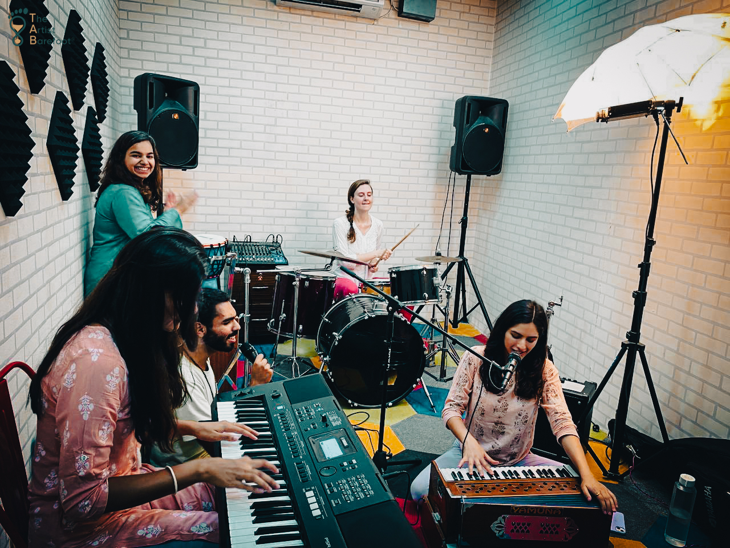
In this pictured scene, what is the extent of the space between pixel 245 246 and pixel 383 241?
4.76ft

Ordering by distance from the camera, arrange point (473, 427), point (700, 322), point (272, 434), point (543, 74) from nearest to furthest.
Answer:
point (272, 434), point (473, 427), point (700, 322), point (543, 74)

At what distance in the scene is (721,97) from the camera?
2170mm

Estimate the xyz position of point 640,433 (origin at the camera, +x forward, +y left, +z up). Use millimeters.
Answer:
(3072, -1684, -973)

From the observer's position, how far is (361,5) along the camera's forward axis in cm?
471

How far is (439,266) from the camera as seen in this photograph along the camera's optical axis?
5.61 m

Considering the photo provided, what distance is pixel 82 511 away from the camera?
3.80 ft

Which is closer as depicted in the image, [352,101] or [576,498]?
[576,498]

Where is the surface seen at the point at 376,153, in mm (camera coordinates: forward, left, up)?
(5234, -116, 1249)

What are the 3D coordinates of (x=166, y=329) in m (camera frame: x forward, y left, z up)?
(1.31, 0.52, -0.14)

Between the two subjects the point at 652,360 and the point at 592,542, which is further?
the point at 652,360

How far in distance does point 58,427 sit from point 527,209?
4181mm

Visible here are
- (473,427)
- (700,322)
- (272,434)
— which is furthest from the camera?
(700,322)

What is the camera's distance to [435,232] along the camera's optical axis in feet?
18.2

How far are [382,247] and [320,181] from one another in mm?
922

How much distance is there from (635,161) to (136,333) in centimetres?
319

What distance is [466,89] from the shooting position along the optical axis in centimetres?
533

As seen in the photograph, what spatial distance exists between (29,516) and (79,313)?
0.53m

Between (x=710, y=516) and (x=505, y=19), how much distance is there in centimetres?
460

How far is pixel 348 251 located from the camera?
15.1 ft

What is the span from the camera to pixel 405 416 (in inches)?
138

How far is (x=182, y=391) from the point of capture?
156 centimetres

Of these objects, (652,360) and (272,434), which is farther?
(652,360)
